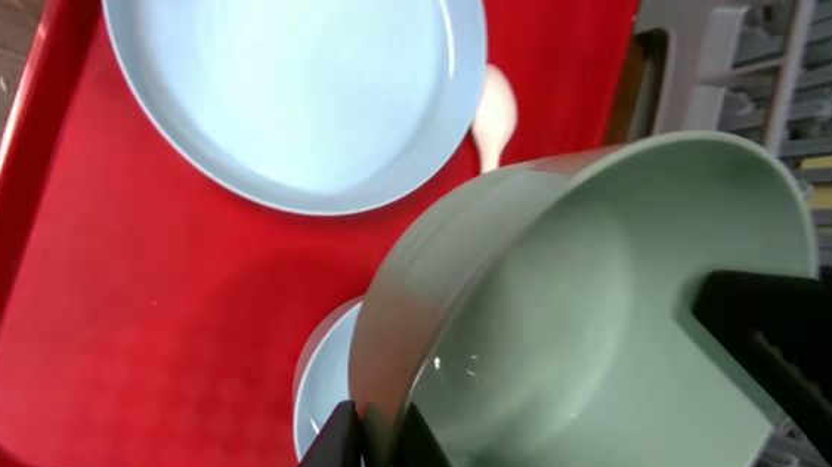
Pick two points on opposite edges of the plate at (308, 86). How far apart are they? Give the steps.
Real size ≈ 16.8 cm
Edges: (139, 101), (476, 101)
Size in pixels = 476 - 139 = 337 px
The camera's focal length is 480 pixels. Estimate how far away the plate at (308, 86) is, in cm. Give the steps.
Depth = focal length × real size / size in pixels = 480 × 16.8 / 337 = 23.9 cm
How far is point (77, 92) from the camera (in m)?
0.204
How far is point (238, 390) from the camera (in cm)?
23.9
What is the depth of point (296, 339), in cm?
25.0
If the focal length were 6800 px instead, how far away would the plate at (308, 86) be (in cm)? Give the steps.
Depth = focal length × real size / size in pixels = 6800 × 16.8 / 337 = 339.0 cm
